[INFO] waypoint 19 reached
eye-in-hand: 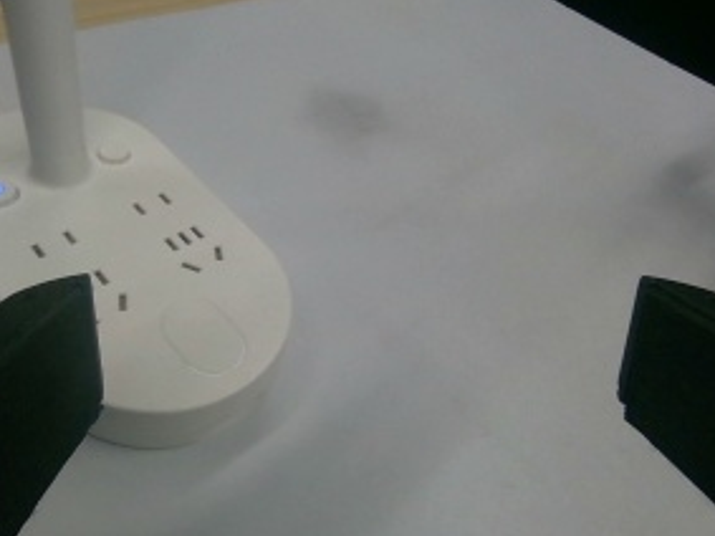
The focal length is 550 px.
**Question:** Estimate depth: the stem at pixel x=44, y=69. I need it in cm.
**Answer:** 18.3 centimetres

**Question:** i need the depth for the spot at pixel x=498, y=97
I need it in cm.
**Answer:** 44.0 centimetres

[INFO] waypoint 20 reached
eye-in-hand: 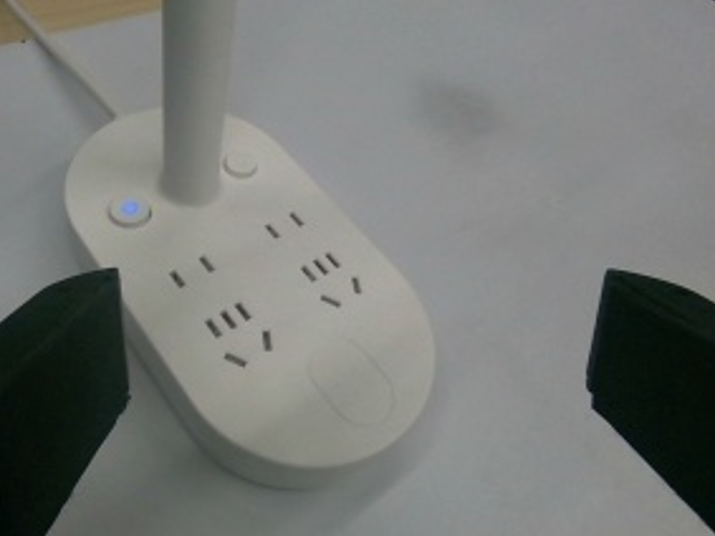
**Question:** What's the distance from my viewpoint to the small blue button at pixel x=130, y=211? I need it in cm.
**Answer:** 20.5 centimetres

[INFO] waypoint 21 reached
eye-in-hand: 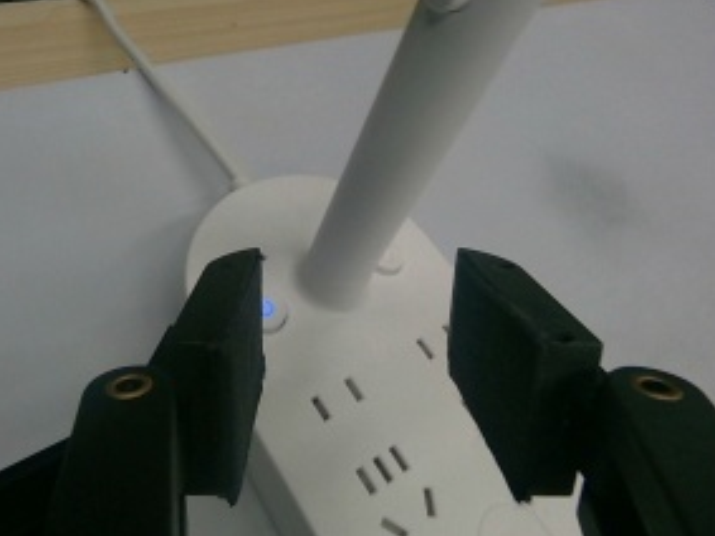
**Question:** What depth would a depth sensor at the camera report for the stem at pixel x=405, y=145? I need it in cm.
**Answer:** 13.1 centimetres

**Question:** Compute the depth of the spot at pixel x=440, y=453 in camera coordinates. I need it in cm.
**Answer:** 17.0 centimetres

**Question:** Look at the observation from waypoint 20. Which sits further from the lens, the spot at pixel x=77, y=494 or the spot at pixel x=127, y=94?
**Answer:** the spot at pixel x=127, y=94

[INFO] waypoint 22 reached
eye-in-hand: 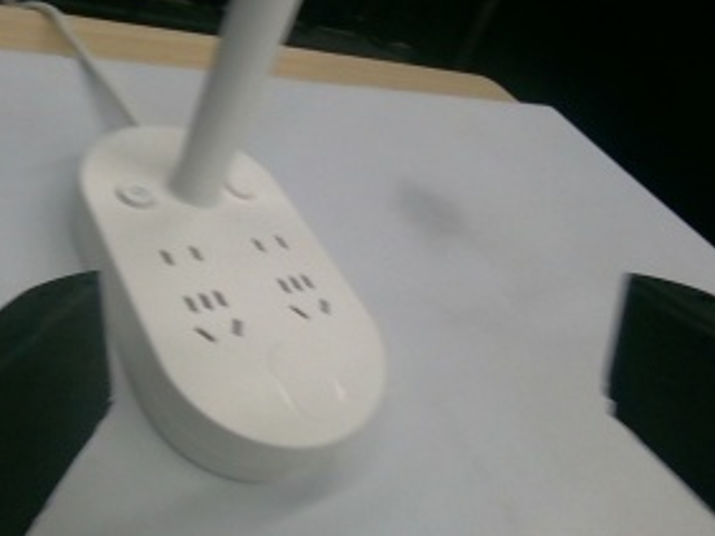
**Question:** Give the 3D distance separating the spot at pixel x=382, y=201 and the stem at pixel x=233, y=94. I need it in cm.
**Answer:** 18.5 centimetres

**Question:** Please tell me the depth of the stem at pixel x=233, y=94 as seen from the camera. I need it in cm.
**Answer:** 20.6 centimetres

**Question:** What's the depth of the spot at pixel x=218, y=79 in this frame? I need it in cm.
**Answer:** 20.3 centimetres

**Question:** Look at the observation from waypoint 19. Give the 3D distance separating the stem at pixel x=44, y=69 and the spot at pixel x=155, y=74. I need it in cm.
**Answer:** 16.8 centimetres

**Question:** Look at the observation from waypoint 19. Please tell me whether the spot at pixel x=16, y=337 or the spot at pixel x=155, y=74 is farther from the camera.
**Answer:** the spot at pixel x=155, y=74

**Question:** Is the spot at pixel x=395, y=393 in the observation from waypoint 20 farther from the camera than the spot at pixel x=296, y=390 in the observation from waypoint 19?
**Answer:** no

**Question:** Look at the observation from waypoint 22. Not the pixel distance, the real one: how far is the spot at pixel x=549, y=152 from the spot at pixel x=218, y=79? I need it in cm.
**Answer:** 47.0 centimetres

